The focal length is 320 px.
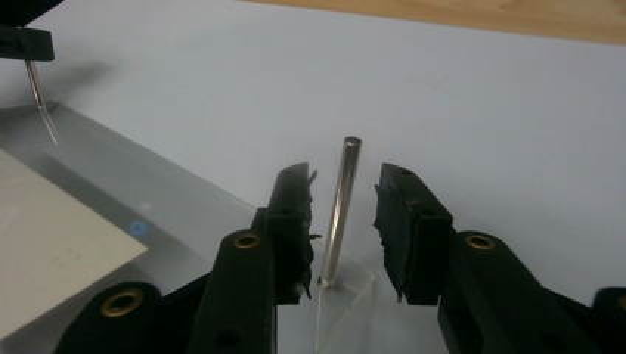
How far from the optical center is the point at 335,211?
0.306 feet

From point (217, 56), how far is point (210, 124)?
86 mm

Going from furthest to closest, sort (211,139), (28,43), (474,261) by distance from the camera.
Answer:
(28,43), (211,139), (474,261)

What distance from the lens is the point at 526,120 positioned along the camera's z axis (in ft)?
0.557

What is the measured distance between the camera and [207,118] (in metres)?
0.233

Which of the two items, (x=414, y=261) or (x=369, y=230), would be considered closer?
(x=414, y=261)

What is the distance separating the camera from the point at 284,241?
0.077 m

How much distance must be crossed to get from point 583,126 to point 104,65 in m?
0.393

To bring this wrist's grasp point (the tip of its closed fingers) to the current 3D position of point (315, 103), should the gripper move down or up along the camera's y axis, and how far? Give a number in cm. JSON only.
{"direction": "up", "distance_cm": 5.5}

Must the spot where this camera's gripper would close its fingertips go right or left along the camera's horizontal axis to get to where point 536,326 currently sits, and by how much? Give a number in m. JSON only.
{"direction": "right", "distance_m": 0.026}

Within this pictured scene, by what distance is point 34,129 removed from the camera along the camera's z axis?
0.282m

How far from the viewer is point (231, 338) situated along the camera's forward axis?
1.96 inches

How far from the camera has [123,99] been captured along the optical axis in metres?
0.277

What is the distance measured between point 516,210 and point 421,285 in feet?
0.318

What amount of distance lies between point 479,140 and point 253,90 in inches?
6.17

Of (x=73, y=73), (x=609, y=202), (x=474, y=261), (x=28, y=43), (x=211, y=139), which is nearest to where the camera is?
(x=474, y=261)

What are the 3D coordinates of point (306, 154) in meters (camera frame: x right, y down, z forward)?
(-0.004, -0.013, 0.192)

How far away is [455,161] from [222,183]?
0.132 metres

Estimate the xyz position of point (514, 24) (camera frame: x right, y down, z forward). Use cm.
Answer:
(15.5, -11.7, 24.4)

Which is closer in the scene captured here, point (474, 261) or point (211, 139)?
point (474, 261)

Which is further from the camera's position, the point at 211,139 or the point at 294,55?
the point at 294,55

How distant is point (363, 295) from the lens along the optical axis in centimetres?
13.9

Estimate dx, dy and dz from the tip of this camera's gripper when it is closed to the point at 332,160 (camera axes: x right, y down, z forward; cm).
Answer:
(0.3, -1.6, 7.2)

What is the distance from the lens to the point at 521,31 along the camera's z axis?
0.239 m

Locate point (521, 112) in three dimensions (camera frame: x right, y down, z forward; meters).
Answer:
(0.114, -0.035, 0.173)

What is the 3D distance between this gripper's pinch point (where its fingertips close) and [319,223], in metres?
0.054

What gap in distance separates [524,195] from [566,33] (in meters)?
0.159
